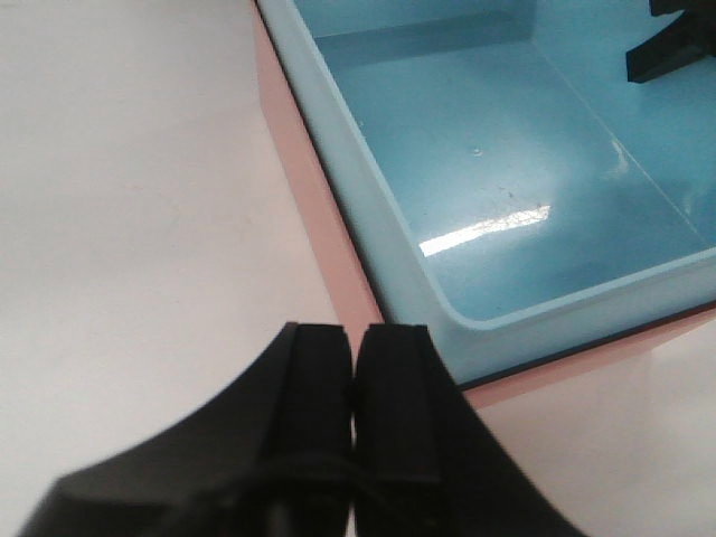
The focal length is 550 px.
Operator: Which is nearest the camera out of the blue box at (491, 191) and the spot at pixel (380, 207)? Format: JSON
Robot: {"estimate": "spot at pixel (380, 207)"}
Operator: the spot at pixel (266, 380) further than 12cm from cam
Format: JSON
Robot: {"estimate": false}
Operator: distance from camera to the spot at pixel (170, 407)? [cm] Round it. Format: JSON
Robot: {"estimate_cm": 31}
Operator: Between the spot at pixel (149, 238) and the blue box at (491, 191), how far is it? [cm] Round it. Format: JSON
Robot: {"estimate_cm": 22}
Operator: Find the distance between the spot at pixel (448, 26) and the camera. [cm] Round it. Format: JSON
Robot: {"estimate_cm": 43}
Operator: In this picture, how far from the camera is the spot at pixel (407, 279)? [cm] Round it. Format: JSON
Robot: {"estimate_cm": 18}
